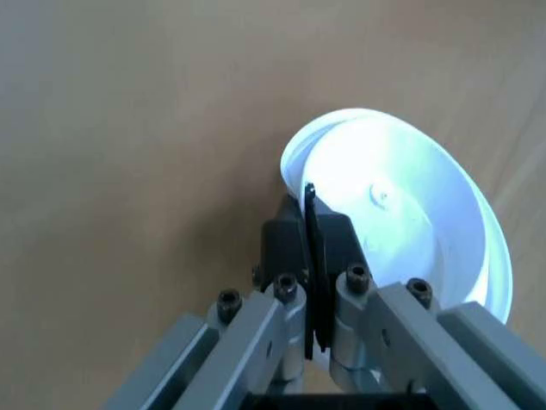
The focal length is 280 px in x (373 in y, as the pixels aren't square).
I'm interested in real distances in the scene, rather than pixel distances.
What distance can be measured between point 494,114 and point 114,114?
1.020 feet

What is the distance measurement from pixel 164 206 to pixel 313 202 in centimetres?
10.1

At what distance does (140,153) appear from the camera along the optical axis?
0.193 m

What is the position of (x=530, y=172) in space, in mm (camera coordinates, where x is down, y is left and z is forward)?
(-19, -200, 216)

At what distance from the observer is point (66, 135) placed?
194 millimetres

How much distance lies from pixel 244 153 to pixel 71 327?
5.05 inches

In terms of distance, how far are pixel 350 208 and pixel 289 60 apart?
0.128 metres

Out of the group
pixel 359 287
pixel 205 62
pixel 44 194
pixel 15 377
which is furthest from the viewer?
pixel 205 62

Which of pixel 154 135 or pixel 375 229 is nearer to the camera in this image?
pixel 375 229

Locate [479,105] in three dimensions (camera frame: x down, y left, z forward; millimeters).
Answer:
(-65, -179, 241)

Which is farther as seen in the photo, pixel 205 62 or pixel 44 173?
pixel 205 62

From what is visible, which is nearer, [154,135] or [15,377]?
[15,377]

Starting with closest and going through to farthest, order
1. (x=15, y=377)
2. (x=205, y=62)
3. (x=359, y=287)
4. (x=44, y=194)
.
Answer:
1. (x=359, y=287)
2. (x=15, y=377)
3. (x=44, y=194)
4. (x=205, y=62)

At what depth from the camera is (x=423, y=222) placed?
0.162 meters

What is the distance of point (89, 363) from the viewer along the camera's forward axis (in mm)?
141

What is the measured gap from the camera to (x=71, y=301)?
15.2cm

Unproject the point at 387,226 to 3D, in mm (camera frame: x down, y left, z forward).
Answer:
(9, -67, 161)

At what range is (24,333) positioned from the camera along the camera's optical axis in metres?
0.144

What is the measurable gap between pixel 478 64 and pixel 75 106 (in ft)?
1.151

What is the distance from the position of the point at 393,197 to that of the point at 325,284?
91 mm

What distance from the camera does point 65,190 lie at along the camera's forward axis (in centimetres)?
17.7

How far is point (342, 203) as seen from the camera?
16.4 cm

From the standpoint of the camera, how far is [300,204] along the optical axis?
137 mm
